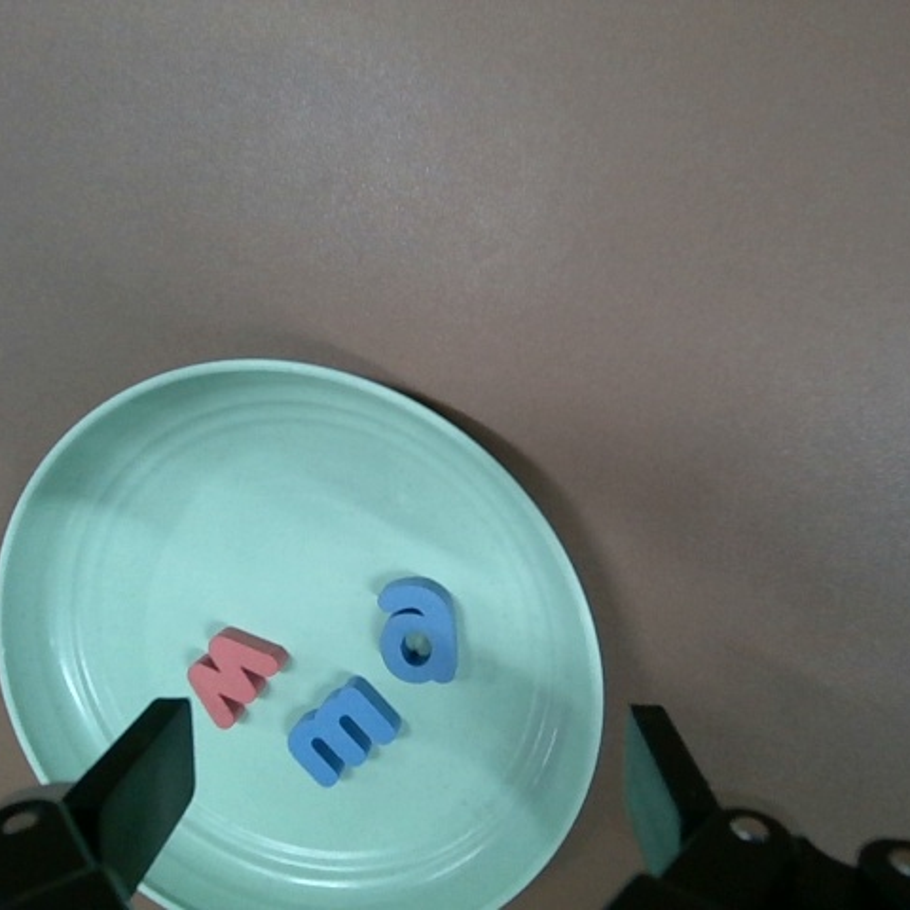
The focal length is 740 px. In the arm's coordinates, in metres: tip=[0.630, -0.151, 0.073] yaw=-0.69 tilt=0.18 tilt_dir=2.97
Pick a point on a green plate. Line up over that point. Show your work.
Green plate: pixel (109, 550)
Spot straight below the gripper: (459, 619)
Offset right in the image ≈ -0.123 m
Offset up in the image ≈ 0.017 m
Image right, in the arm's axes = (cos(yaw), sin(yaw)) = (cos(-0.69), sin(-0.69)) = (0.771, -0.637)
Image up, in the arm's axes = (-sin(yaw), cos(yaw)) = (0.637, 0.771)
Move = offset right * image right + offset up * image up = -0.123 * (0.771, -0.637) + 0.017 * (0.637, 0.771) = (-0.084, 0.091) m
Target = tip + move = (0.630, -0.151) + (-0.084, 0.091) = (0.546, -0.060) m
Length of the move = sqrt((-0.084)^2 + 0.091^2) = 0.124 m
Lined up before moving (within 0.02 m)? 0.124 >= 0.02, so no
